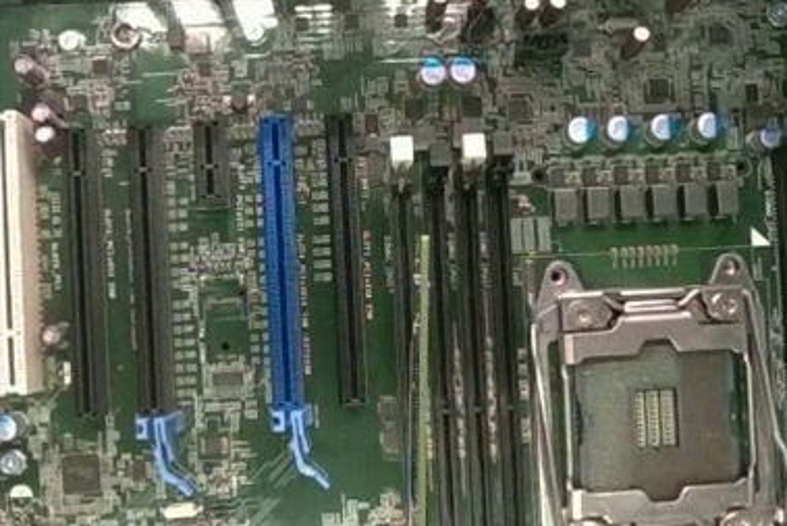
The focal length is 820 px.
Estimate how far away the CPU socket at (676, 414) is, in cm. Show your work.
True size ~ 7.7 cm
Opposite edges: (535, 425), (773, 408)
Size in the image = sqrt((773 - 535)**2 + (425 - 408)**2) = 239 px
Distance from the camera = focal length * true size / size in the image = 820 * 7.7 / 239 = 26.4 cm
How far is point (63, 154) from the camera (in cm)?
25.6
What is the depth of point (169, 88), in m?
0.26
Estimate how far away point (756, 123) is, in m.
0.26
